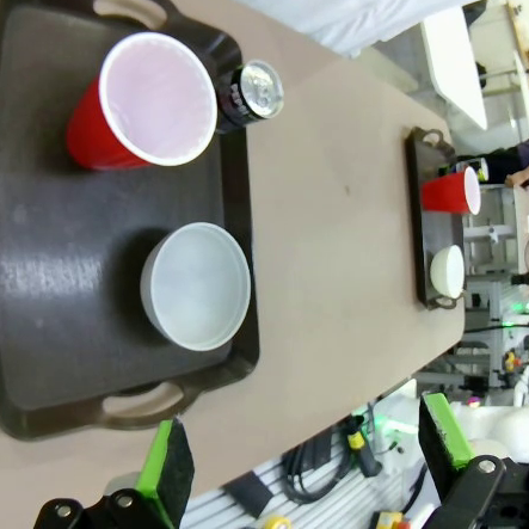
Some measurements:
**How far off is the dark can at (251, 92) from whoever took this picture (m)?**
0.451 m

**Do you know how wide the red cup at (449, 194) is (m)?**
0.084 m

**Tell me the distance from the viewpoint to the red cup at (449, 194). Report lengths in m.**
0.886 m

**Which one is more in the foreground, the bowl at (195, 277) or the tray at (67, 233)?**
the tray

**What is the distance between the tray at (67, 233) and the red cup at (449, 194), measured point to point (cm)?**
78.6 cm

